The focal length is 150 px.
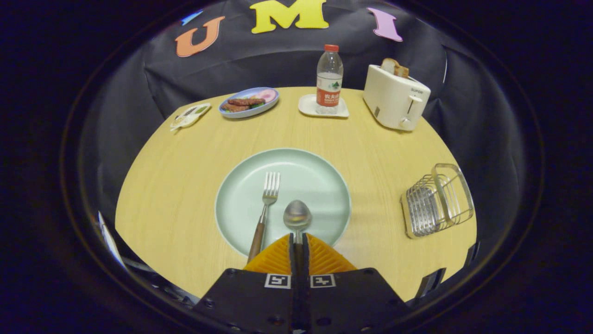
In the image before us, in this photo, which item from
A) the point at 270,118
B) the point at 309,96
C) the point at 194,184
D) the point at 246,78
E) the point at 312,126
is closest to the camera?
the point at 194,184

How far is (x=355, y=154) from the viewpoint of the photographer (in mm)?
298

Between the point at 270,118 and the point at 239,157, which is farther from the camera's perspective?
the point at 270,118

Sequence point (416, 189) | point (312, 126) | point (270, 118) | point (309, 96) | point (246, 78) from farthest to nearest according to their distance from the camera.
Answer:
point (246, 78)
point (309, 96)
point (270, 118)
point (312, 126)
point (416, 189)

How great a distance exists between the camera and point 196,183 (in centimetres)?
26.3

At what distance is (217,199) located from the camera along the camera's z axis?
0.706 ft

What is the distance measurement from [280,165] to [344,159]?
0.128 metres

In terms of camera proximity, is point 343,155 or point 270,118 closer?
point 343,155

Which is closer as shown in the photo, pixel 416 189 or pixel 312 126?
pixel 416 189

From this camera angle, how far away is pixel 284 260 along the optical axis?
0.090 m

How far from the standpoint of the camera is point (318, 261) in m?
0.088

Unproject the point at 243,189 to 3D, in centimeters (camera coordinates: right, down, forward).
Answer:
(-10.1, 4.0, 24.7)

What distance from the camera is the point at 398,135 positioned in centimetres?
33.7

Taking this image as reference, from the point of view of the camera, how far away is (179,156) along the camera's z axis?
0.323 meters

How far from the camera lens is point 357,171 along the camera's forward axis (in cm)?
26.9

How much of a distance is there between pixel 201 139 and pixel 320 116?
1.151 ft

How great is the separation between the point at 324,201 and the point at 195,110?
620mm

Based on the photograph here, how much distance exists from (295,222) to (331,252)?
0.296 feet

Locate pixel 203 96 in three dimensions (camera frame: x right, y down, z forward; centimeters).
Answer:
(-55.3, -47.9, 60.8)

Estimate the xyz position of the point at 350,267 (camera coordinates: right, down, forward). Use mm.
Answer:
(34, 75, 75)

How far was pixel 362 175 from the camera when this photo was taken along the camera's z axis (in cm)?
26.4

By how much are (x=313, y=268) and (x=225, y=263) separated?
0.593 ft

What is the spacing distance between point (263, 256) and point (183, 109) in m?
0.857
